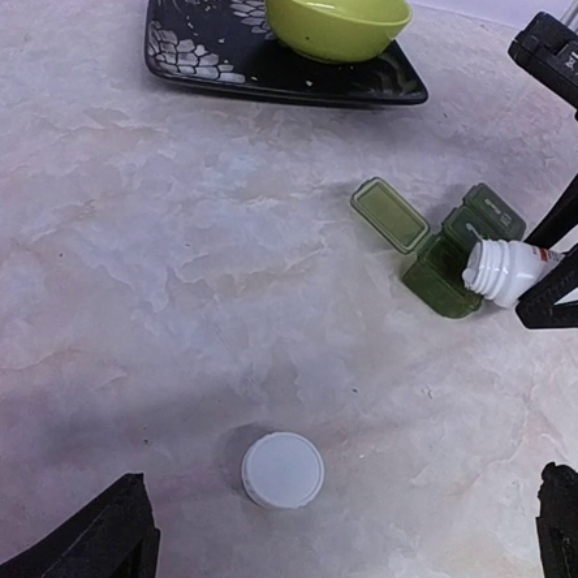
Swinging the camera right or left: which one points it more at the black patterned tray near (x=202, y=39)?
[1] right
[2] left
2
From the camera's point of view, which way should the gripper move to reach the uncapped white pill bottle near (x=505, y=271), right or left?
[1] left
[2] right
2
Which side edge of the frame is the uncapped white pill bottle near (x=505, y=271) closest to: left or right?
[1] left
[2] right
2
